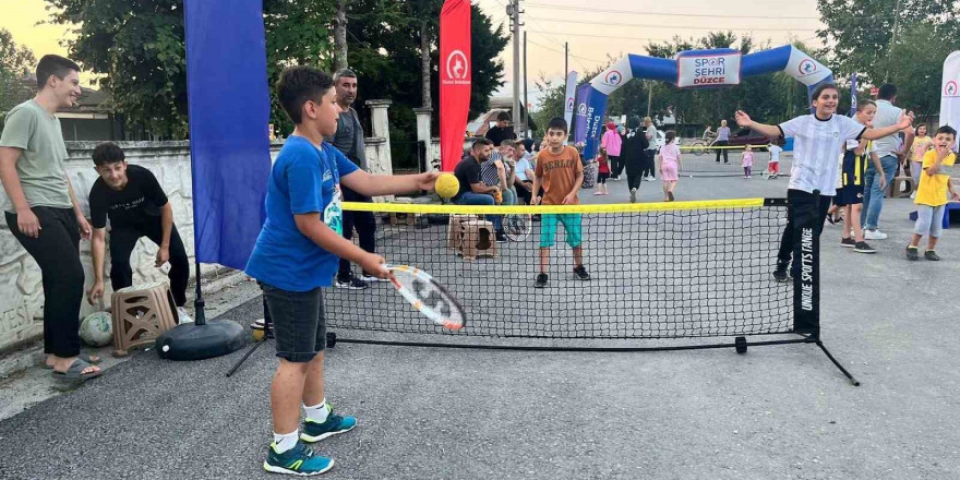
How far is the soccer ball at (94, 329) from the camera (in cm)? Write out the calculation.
Edge pixels: (96, 311), (96, 347)
Real size: about 29.6 cm
Apparent size = 347 - 311 = 36 px
Focal length: about 630 px
Distance = focal length * real size / apparent size = 630 * 29.6 / 36 = 518.0 cm
